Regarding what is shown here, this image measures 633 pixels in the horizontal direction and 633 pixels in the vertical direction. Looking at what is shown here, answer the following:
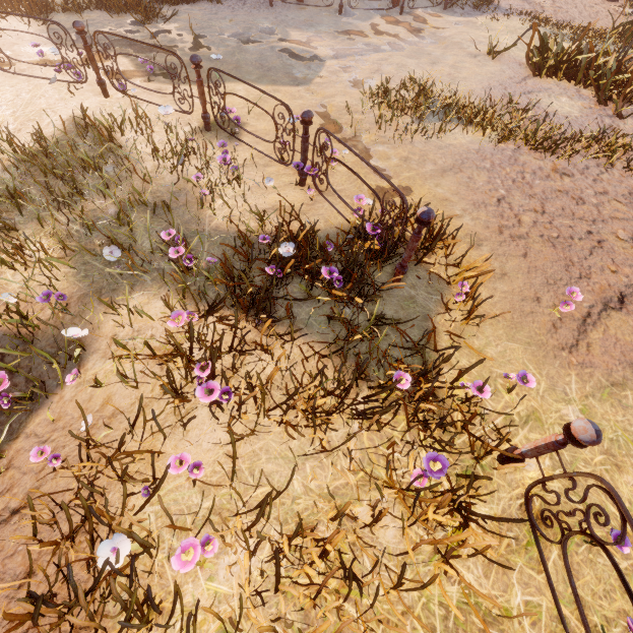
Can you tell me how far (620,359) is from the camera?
3.35m

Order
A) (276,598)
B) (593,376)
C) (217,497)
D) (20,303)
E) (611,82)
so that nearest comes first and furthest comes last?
(276,598), (217,497), (593,376), (20,303), (611,82)

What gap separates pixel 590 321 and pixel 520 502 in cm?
229

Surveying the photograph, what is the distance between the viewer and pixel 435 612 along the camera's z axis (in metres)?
1.98

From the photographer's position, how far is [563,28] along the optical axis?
370 inches

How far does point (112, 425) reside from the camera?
2.74 meters

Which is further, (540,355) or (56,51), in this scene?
(56,51)

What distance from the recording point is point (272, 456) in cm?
255

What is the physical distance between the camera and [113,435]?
268 centimetres

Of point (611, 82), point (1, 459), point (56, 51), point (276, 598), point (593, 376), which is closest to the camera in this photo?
point (276, 598)

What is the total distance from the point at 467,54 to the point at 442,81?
2.04 m

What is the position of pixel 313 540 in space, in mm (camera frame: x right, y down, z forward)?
(-22, 1454, 2127)

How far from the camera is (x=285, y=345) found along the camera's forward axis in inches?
124

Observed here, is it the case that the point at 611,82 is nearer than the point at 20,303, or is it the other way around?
the point at 20,303

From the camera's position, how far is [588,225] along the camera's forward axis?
460 cm

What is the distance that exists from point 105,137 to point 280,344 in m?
4.13

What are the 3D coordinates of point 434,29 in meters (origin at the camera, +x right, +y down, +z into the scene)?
(3.40, -8.28, 9.37)

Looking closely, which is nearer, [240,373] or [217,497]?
[217,497]

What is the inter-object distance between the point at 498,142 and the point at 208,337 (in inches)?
232

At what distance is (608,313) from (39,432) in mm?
5798

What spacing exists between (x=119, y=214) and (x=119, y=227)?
0.74 ft

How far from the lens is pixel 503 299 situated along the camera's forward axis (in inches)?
145

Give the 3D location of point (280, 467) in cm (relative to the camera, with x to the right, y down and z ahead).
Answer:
(-28, 116, 250)
